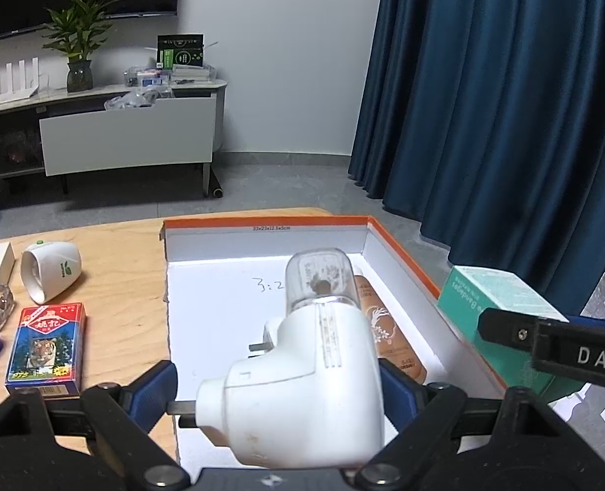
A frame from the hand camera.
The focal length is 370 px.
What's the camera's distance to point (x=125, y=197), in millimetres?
1337 millimetres.
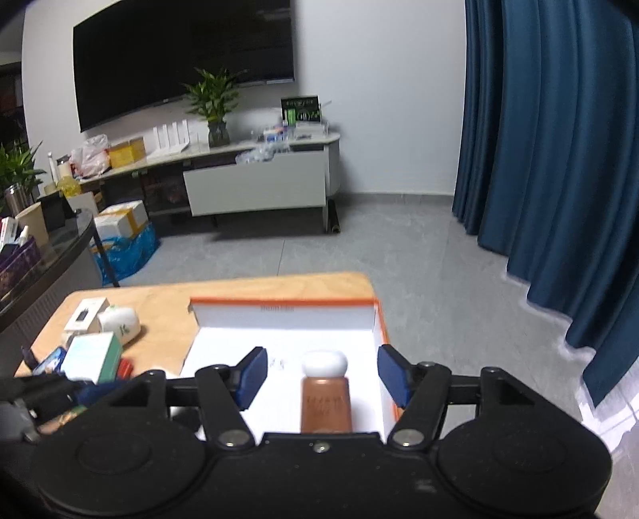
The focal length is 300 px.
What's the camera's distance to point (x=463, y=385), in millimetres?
84 millimetres.
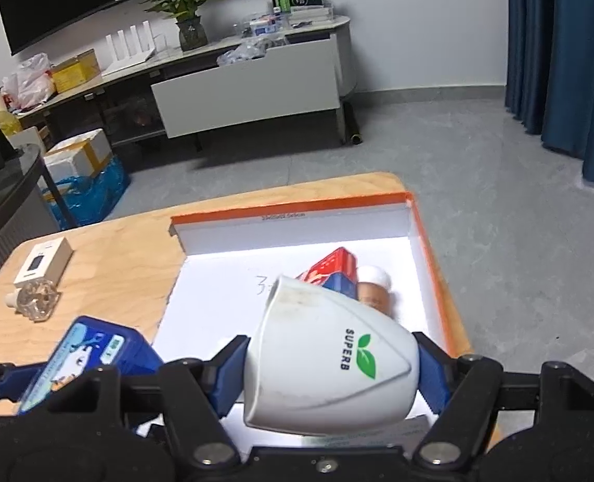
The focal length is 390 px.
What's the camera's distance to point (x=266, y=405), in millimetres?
108 millimetres.
